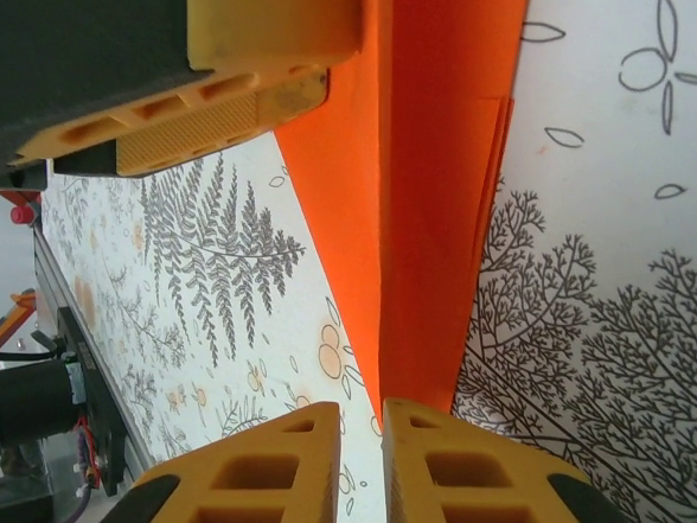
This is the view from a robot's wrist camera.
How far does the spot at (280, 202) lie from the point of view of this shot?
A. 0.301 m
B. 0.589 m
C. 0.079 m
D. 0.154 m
D
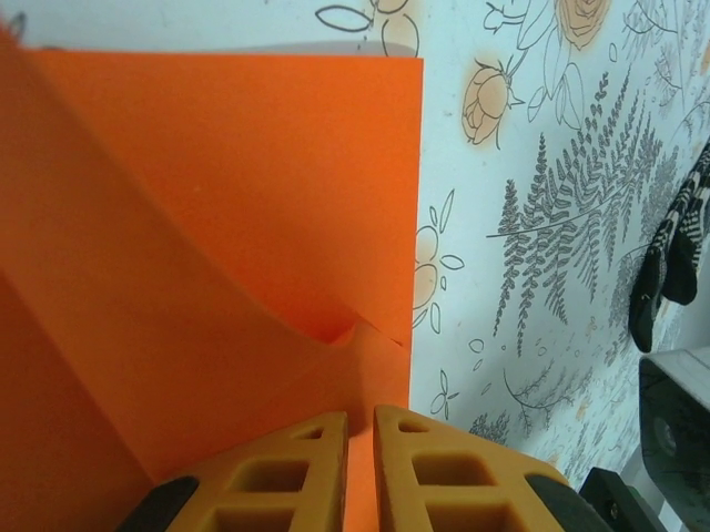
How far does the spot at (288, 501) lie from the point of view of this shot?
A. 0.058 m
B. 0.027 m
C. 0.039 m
A
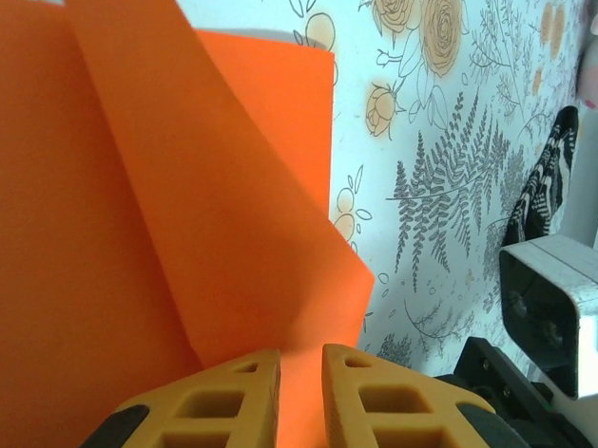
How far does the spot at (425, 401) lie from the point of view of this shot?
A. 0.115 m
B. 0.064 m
B
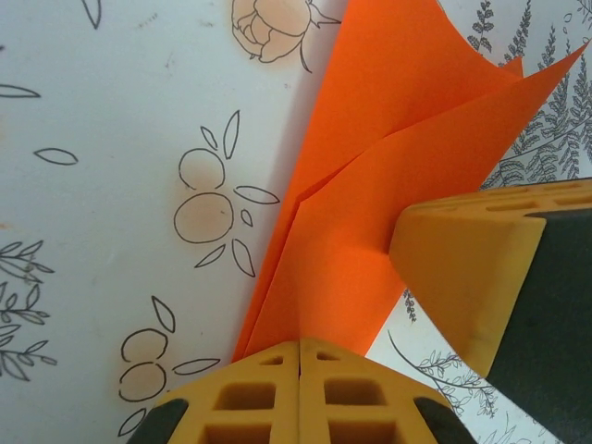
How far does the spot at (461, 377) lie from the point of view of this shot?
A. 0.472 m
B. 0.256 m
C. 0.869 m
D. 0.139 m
D
